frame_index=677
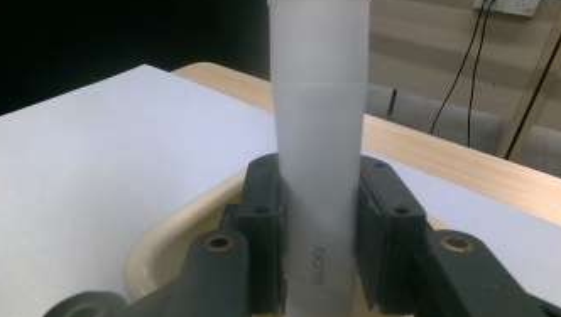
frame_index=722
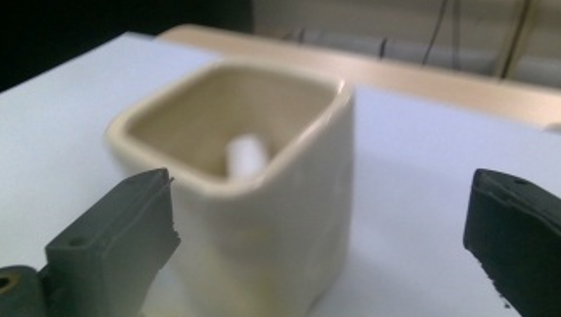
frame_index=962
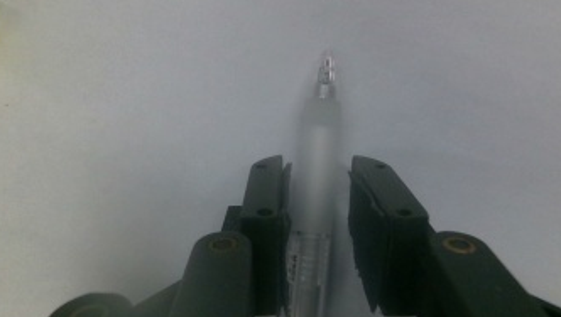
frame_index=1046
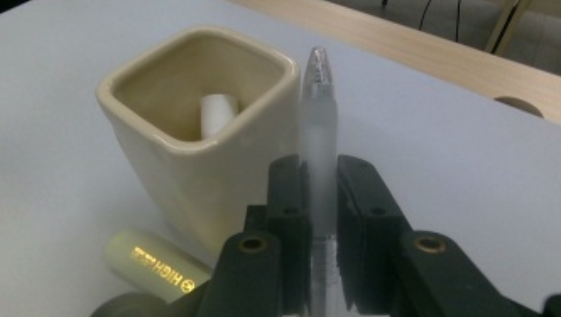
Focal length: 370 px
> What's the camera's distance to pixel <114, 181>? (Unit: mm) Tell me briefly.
275 millimetres.
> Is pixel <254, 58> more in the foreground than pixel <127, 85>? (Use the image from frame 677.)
nope
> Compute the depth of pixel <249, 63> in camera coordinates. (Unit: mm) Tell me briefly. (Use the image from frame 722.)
About 179 millimetres from the camera.
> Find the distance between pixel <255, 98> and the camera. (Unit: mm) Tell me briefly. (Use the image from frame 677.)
479 millimetres or so.
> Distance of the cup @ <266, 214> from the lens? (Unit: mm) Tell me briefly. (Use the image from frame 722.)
Estimated at 118 millimetres.
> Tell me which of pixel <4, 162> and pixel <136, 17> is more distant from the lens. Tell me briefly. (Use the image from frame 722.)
Farther: pixel <136, 17>
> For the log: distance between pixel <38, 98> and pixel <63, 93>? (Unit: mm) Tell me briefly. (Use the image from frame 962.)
Best guess: 8 millimetres.
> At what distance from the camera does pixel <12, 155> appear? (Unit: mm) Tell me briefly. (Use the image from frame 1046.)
Looks like 296 millimetres.
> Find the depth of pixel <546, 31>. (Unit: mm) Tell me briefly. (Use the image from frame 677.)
About 1111 millimetres.
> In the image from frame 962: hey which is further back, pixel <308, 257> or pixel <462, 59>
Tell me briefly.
Probably pixel <462, 59>.
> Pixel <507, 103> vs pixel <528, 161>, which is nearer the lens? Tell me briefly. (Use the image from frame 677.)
Pixel <507, 103>, I think.
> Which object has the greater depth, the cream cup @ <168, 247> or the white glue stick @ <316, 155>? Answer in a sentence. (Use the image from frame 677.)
The farther one is the cream cup.
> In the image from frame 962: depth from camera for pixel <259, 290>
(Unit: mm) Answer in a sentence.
I'd say 75 millimetres.
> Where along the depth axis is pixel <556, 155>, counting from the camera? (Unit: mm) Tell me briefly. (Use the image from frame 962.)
Roughly 117 millimetres from the viewpoint.
